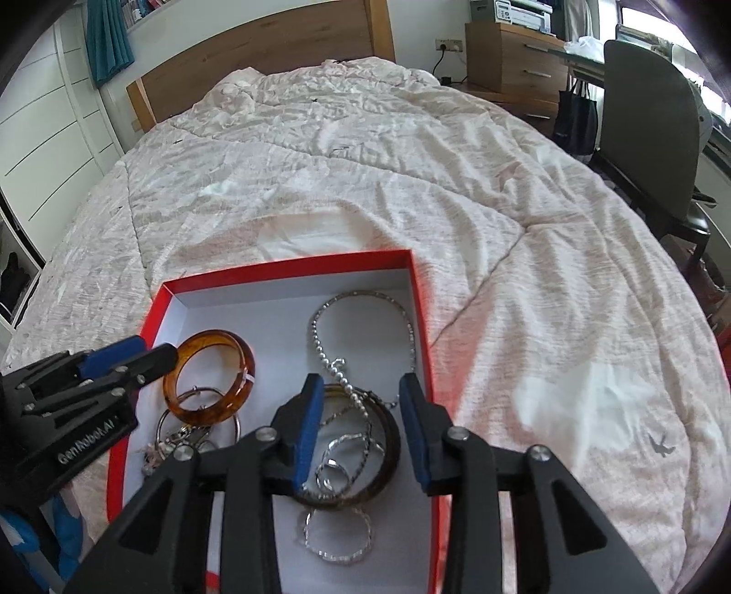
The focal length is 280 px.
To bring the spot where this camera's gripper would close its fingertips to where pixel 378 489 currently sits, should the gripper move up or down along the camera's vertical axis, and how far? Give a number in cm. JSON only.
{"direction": "down", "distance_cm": 5.6}

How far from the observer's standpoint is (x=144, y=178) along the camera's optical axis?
1.816ft

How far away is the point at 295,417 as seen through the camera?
8.6 centimetres

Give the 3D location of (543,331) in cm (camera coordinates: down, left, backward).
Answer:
(1.5, -11.7, -15.2)

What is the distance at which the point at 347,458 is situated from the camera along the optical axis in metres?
0.139

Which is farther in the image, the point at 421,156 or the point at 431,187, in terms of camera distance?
the point at 421,156

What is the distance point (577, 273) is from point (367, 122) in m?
0.458

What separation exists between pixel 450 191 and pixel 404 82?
781mm

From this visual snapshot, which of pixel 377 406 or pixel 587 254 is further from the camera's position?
pixel 587 254

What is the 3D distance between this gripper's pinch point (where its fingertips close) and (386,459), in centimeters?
4.4

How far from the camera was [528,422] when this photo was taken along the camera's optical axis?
0.124 metres

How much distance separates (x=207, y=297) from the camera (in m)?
0.207

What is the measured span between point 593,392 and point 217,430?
23.8 centimetres

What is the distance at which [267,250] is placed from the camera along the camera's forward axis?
24.5 centimetres

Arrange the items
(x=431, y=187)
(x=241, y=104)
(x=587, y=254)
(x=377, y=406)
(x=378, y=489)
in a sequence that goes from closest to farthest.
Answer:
(x=378, y=489) < (x=377, y=406) < (x=587, y=254) < (x=431, y=187) < (x=241, y=104)

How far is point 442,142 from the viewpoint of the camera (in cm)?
32.6

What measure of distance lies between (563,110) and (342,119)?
4.071 feet

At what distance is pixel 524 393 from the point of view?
133 millimetres

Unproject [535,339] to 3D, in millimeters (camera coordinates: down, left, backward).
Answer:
(20, -107, -148)

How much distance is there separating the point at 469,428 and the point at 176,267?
0.990 feet

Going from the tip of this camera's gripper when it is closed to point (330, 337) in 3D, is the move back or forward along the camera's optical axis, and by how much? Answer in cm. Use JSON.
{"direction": "forward", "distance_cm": 5.7}

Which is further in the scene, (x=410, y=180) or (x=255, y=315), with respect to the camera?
(x=410, y=180)

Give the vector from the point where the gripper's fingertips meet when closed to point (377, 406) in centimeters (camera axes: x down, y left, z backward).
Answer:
(1.8, -0.7, -1.9)

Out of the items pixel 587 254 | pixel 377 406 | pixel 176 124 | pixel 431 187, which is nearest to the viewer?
pixel 377 406

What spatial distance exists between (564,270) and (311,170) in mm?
317

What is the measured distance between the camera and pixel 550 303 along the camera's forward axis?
163 millimetres

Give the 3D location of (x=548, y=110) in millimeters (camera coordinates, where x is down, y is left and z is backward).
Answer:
(-1091, -1031, -996)
